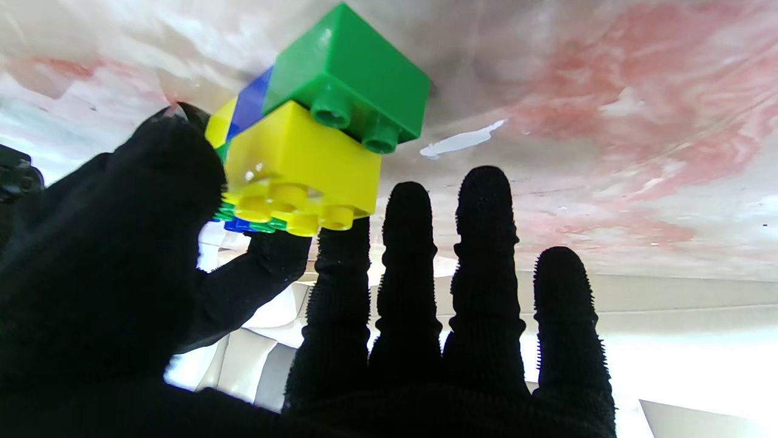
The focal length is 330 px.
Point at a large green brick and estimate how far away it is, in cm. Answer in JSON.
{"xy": [341, 72], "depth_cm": 7.8}
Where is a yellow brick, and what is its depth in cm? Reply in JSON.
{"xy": [304, 172], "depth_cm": 8.4}
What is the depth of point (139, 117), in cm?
14.8
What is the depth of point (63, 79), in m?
0.126
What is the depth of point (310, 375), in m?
0.103
